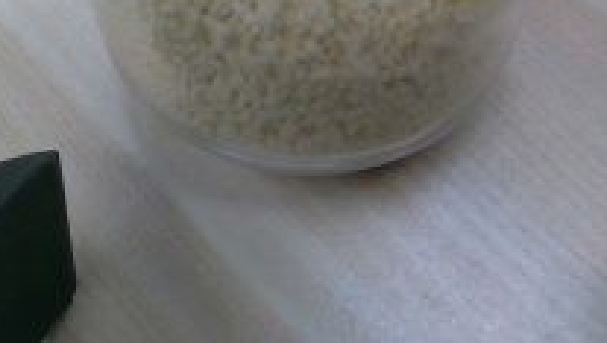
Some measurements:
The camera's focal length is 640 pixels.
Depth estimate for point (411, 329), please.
12.5 cm

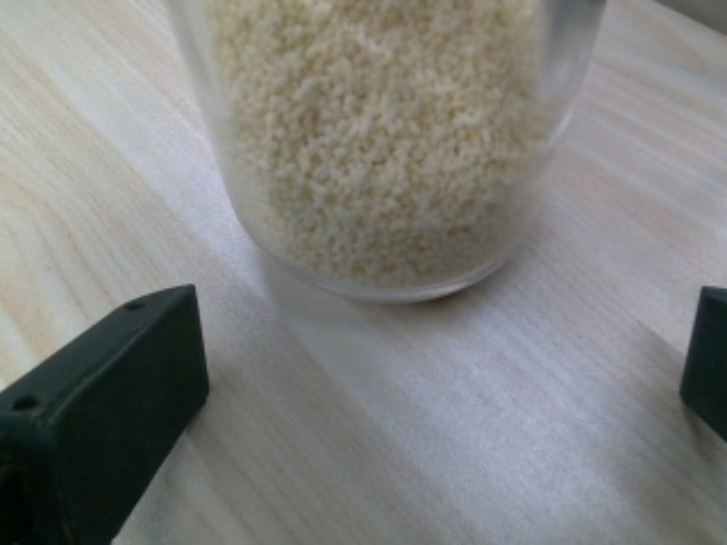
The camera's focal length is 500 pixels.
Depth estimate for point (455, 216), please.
10.1 cm

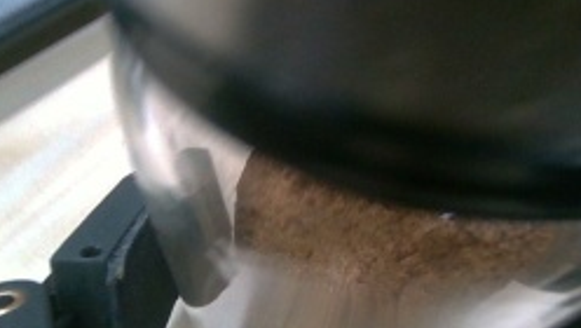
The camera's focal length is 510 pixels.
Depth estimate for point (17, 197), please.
13.5 cm

